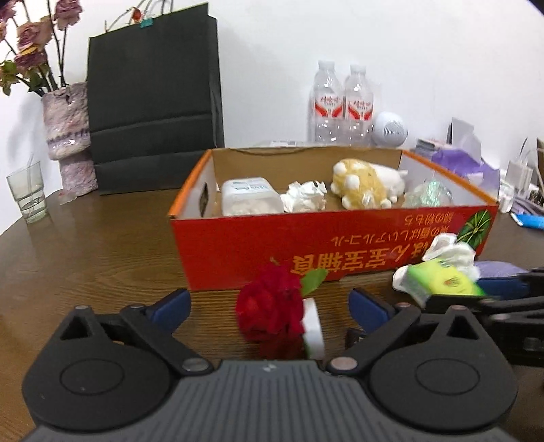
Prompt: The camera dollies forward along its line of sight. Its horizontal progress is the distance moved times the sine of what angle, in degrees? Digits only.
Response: 61

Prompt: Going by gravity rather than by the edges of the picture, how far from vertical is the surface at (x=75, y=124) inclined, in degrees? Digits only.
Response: 2

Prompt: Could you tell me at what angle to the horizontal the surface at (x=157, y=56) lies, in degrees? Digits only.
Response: 86

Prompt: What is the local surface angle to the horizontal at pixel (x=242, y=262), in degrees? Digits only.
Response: 87

